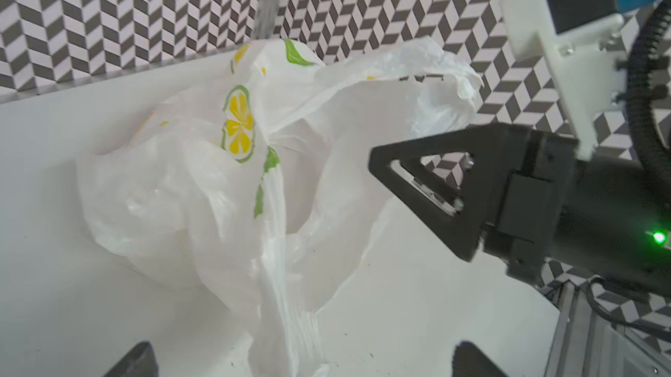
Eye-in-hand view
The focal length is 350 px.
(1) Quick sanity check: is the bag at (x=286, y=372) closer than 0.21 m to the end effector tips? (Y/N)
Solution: Y
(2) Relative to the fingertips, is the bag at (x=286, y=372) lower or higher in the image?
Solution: lower
